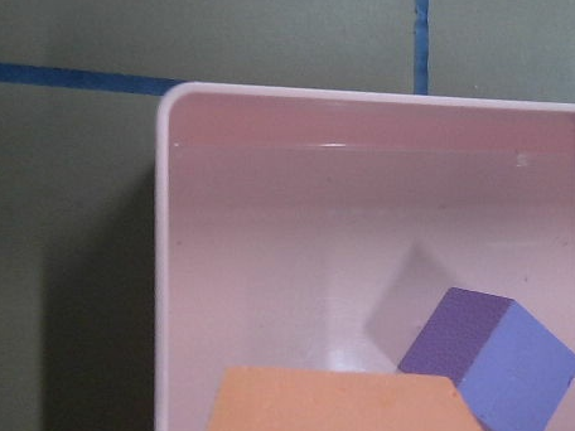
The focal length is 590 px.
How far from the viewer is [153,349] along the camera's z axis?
317mm

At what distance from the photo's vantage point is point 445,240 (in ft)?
1.22

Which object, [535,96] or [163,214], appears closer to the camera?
[163,214]

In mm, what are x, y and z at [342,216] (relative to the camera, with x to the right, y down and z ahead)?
(33, 0, 353)

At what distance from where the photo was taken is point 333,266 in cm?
35.0

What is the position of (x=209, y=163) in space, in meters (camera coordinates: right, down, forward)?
(-0.044, -0.029, 0.330)

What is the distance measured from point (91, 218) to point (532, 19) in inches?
12.40

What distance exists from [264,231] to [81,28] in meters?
0.15

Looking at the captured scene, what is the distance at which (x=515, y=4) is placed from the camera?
0.39 metres

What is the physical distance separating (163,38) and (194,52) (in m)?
0.02

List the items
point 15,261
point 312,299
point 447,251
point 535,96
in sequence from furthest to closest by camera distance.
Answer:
point 535,96, point 447,251, point 312,299, point 15,261

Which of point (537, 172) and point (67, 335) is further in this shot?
point (537, 172)

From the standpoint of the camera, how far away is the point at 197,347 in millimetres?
325

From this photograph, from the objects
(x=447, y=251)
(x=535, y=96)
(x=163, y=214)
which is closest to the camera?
(x=163, y=214)

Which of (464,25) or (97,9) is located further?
(464,25)

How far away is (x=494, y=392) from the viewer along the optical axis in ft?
1.02

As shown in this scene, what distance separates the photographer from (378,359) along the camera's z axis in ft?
1.17

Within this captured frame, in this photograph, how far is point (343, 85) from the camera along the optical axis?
35.7 centimetres

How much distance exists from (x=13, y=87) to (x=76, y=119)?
0.03 m

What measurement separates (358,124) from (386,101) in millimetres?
47

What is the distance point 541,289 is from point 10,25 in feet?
1.17

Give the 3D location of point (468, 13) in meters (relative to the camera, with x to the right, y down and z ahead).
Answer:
(0.119, -0.133, 0.383)

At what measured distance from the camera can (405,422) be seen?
0.12 meters
